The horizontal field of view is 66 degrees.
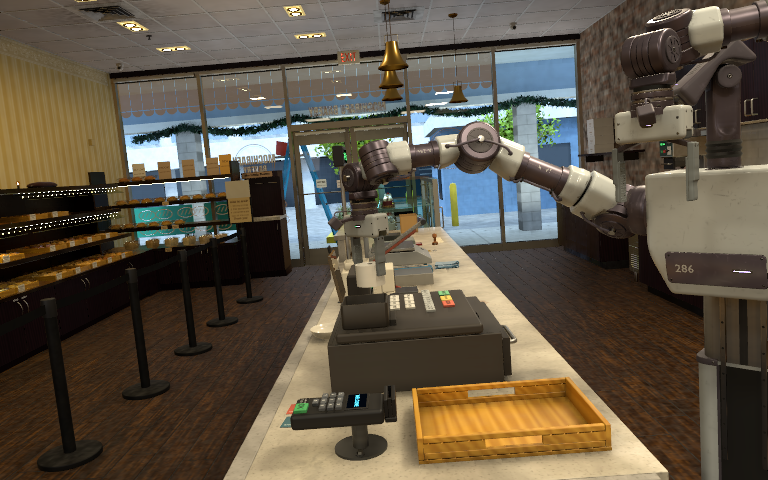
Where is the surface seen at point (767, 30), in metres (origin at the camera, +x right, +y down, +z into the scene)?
(0.609, -0.332, 0.944)

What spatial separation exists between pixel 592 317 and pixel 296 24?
4805mm

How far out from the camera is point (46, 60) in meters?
7.50

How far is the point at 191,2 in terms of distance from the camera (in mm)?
6003

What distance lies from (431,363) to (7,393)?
430.9 centimetres

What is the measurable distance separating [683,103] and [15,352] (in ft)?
18.28

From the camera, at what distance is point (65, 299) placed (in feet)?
10.84

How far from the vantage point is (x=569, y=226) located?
27.534 ft

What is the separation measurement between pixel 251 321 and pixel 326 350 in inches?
177.49

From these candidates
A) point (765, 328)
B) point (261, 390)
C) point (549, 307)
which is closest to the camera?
point (765, 328)

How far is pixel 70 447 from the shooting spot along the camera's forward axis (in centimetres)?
321.4

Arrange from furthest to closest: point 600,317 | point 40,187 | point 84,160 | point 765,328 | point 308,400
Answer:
point 84,160
point 40,187
point 600,317
point 765,328
point 308,400

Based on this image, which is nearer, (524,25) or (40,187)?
(40,187)

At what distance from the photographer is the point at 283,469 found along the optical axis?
1.06m

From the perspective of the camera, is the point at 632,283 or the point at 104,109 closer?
the point at 632,283

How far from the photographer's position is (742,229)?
1.12 meters

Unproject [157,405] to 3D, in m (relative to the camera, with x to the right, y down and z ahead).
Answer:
(-1.496, 1.093, 3.928)

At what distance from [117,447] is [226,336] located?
2.25 meters

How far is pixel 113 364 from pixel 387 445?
4.50 metres

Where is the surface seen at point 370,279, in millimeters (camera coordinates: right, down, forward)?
(-31, 92, 1380)

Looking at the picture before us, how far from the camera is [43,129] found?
7.31m

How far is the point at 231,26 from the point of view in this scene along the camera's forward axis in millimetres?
7045

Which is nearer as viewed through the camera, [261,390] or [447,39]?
[261,390]
